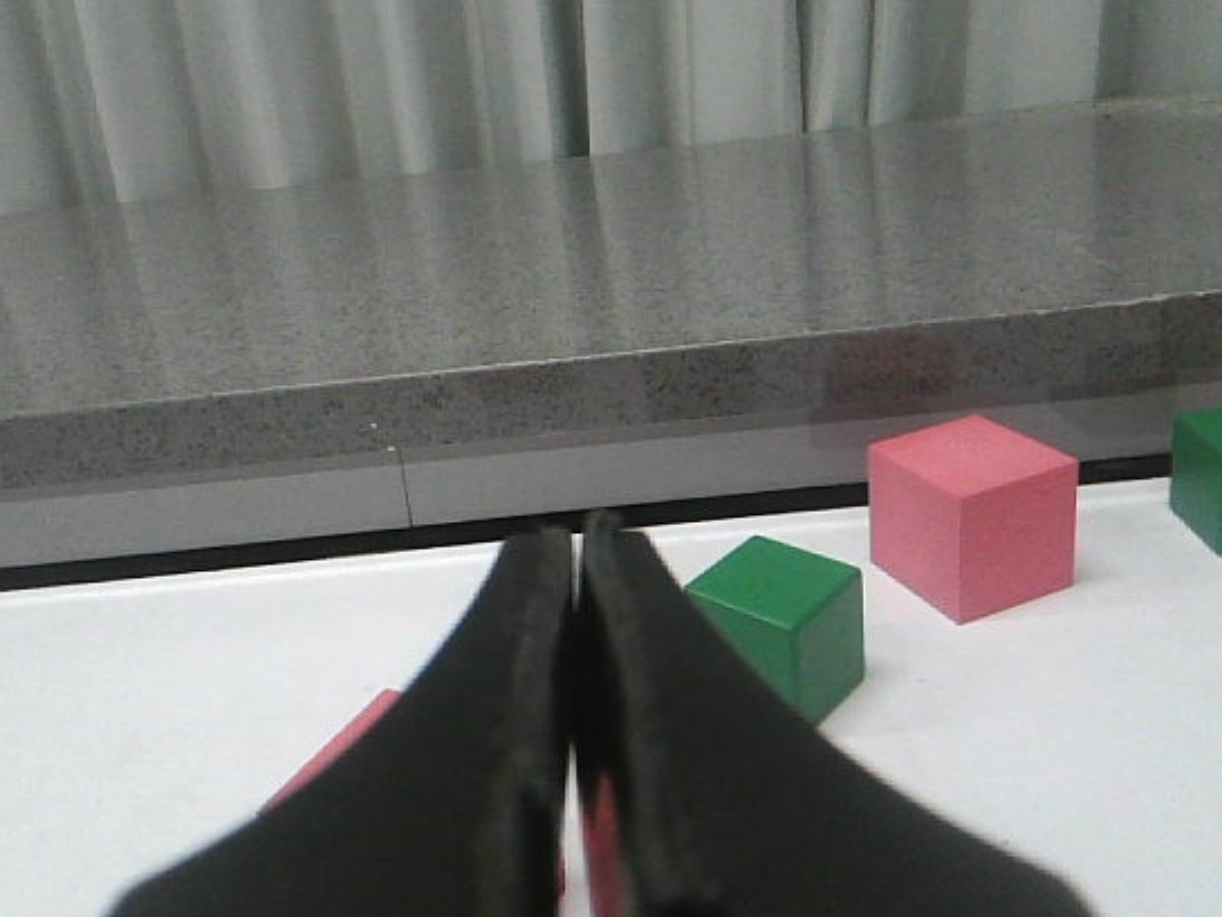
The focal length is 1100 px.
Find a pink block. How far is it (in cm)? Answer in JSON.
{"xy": [971, 498], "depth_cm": 44.7}
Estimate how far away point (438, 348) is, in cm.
57.8
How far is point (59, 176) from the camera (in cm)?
119.0
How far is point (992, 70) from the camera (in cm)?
117.1
